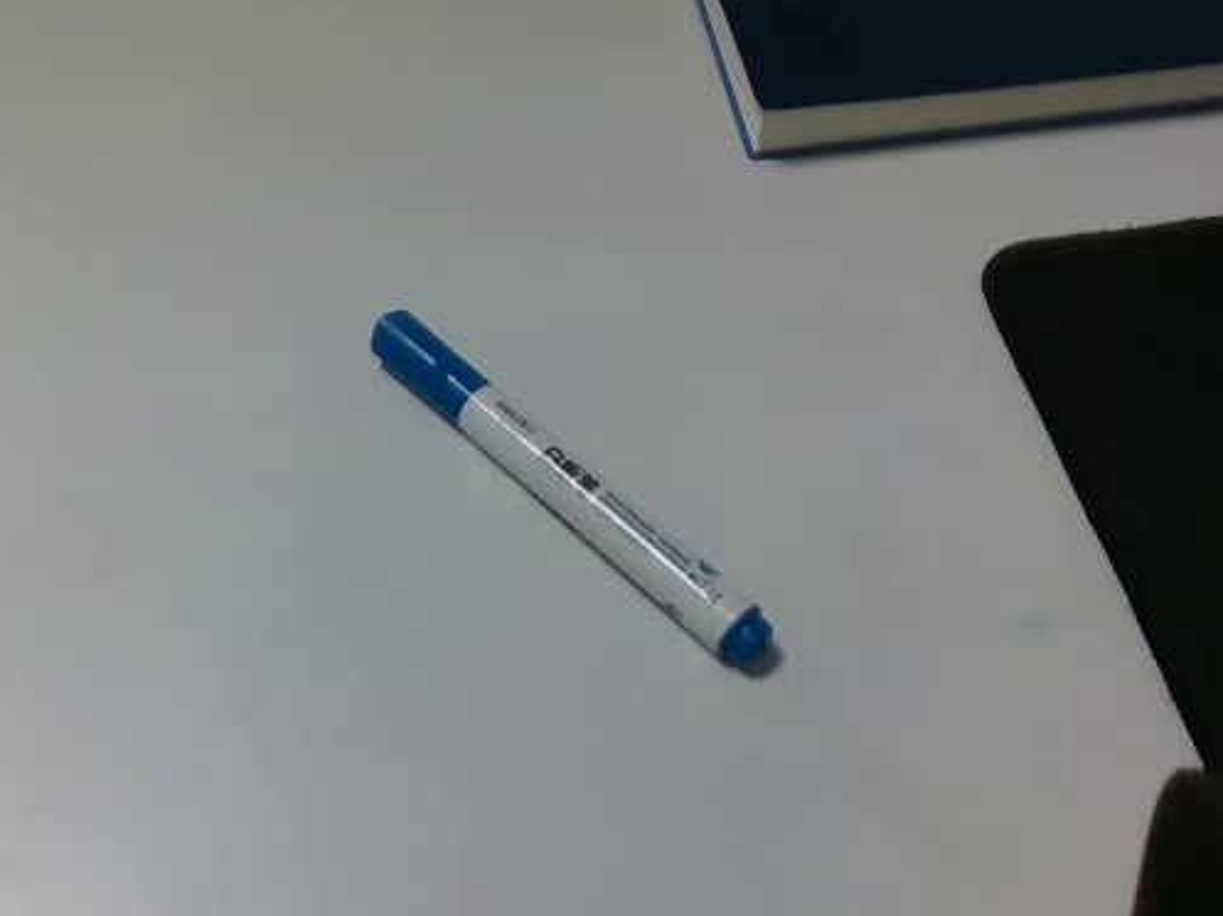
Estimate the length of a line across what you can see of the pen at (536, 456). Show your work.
Actual span ~ 14.0 cm
Edge pixels: (379, 319), (768, 659)
Apparent span = sqrt((768 - 379)**2 + (659 - 319)**2) = 517 px
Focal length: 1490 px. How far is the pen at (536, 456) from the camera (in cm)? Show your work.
Distance = focal length * actual span / apparent span = 1490 * 14.0 / 517 = 40.3 cm
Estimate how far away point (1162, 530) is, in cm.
39.5
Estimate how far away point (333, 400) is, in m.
0.415
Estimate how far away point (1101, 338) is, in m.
0.429
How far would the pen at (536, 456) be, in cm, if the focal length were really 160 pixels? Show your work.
Distance = focal length * actual span / apparent span = 160 * 14.0 / 517 = 4.3 cm
